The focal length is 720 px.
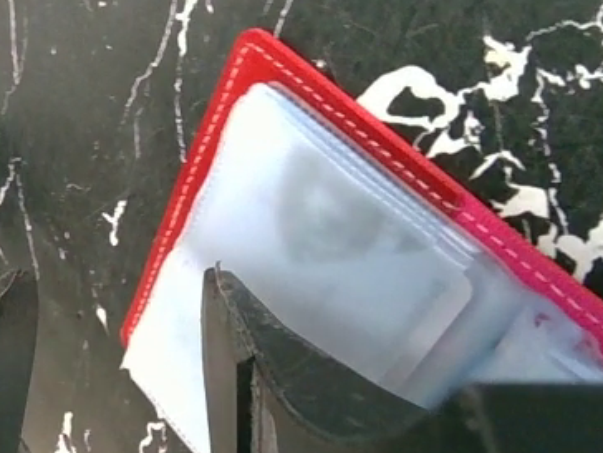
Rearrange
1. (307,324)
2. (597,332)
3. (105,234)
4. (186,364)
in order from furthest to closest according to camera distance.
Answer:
(105,234), (186,364), (307,324), (597,332)

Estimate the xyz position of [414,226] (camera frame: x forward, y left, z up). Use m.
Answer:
(0.131, -0.019, 0.000)

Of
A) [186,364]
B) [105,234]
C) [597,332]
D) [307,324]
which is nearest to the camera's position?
[597,332]

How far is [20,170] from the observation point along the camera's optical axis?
0.761 ft

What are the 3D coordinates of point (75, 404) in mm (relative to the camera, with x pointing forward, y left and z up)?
(244, 79, -62)

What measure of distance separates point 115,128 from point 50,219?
0.170ft

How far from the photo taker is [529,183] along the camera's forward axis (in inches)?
4.90

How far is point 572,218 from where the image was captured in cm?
12.2

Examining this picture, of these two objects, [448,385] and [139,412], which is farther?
[139,412]

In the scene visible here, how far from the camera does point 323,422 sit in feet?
0.228

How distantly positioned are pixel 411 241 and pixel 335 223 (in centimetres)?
1.6

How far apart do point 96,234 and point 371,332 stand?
101mm

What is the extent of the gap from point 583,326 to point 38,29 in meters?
0.166

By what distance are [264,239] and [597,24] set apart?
7.3 cm

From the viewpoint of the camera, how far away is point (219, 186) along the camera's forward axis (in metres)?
0.159

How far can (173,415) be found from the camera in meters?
0.187

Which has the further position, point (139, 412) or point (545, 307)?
point (139, 412)

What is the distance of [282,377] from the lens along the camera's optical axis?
8.8 cm

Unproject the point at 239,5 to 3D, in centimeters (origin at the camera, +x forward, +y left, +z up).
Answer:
(15.4, 1.4, 4.7)

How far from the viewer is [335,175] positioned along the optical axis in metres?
0.139

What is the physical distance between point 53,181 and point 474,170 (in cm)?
14.0

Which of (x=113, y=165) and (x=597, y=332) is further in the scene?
(x=113, y=165)

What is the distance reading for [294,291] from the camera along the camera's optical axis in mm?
154
